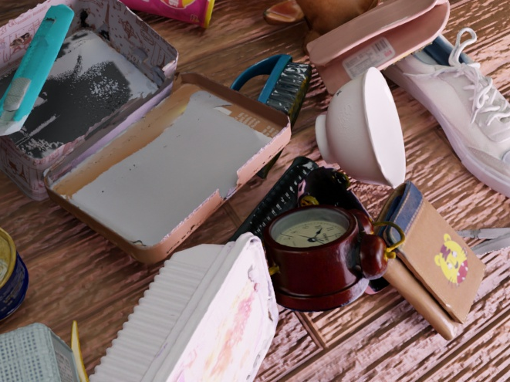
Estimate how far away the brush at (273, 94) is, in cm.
69.0
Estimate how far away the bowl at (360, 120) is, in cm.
68.2
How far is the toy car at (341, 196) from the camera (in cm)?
63.5
